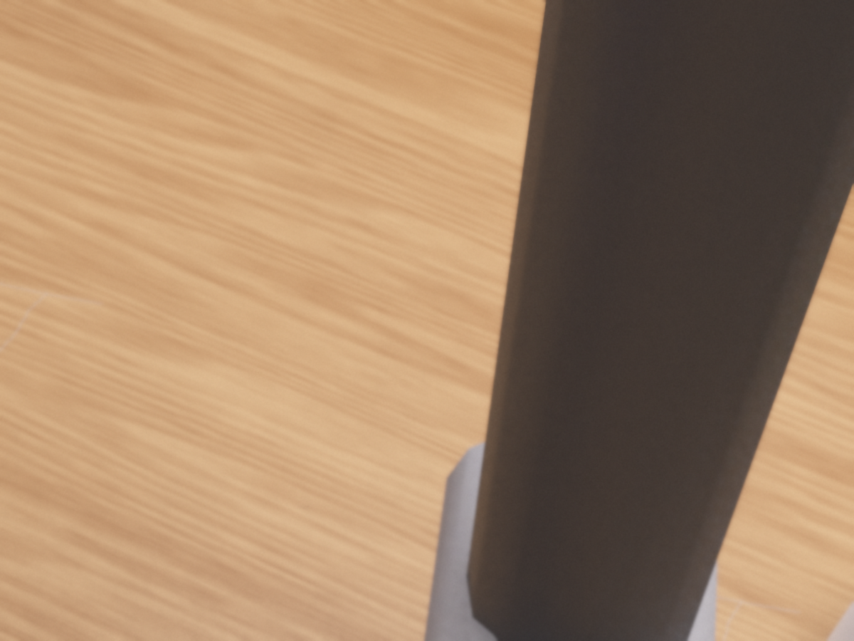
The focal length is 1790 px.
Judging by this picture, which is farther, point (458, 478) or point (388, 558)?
point (388, 558)

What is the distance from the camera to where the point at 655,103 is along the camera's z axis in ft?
1.002

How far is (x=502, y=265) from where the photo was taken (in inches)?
30.66

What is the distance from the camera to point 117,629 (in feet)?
2.151

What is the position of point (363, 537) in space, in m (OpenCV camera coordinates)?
(-0.025, 0.083, 0.691)

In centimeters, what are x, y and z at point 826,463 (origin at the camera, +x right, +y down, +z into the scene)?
(16.4, 5.9, 73.8)

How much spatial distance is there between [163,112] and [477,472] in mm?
341

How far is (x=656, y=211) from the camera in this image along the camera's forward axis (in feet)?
1.063

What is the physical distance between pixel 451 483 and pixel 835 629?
19.5 centimetres

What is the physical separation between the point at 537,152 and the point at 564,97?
0.023m

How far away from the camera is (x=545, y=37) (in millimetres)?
331

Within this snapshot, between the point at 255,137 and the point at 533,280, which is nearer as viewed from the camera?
the point at 533,280

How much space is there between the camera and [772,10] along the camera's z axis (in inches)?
11.13

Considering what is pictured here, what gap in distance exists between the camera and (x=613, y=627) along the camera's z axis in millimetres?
450

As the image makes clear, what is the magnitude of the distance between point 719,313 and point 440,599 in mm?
192

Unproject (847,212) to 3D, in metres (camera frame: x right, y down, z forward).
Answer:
(0.193, -0.049, 0.822)

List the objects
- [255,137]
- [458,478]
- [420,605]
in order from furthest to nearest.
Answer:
1. [255,137]
2. [420,605]
3. [458,478]

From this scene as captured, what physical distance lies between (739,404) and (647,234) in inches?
2.49

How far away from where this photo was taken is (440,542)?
20.97 inches

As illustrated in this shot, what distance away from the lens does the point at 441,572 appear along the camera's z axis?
1.708 feet

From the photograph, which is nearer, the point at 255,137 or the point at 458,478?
the point at 458,478

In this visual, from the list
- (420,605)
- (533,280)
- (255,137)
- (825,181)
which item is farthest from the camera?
(255,137)

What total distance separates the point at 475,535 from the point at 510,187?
0.350 metres
